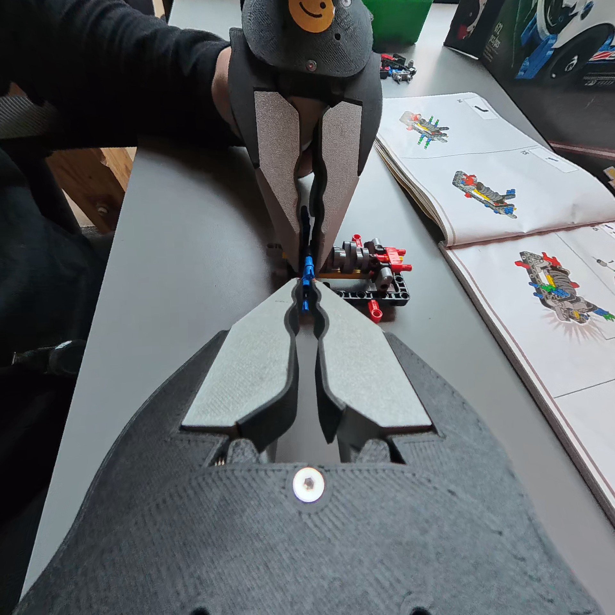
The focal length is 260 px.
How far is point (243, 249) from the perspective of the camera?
21.8cm

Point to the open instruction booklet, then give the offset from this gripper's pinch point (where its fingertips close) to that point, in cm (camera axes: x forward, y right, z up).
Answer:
(499,159), offset (14.0, 21.8, 15.3)

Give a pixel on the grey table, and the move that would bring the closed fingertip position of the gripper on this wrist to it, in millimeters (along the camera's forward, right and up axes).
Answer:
(186,216), offset (78, -108, 67)

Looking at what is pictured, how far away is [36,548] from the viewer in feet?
0.405

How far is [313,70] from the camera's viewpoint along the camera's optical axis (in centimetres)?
14.6

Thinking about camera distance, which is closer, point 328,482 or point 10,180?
point 328,482

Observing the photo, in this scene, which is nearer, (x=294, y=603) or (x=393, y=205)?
(x=294, y=603)

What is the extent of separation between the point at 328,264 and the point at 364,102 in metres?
0.098

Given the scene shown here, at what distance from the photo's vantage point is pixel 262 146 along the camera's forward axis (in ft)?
0.483

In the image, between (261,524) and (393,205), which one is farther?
(393,205)

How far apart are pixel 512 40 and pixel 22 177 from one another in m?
0.625

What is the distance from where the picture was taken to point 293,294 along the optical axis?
0.119m

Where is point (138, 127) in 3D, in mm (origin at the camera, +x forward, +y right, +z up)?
(278, -182, 193)

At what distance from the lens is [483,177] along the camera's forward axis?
0.901 ft

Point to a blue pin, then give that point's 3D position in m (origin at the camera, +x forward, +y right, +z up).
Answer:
(305,301), at (0.126, -0.001, 0.003)

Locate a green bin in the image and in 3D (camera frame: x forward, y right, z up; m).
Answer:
(396,20), at (0.420, 0.144, 0.468)

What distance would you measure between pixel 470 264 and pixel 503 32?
43.8 cm

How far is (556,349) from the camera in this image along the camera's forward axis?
184 millimetres

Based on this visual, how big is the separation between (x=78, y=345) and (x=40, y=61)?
25.9 cm

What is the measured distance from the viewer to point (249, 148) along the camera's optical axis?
14.6 centimetres

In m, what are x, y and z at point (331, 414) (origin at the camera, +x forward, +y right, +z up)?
(0.071, 0.007, -0.029)
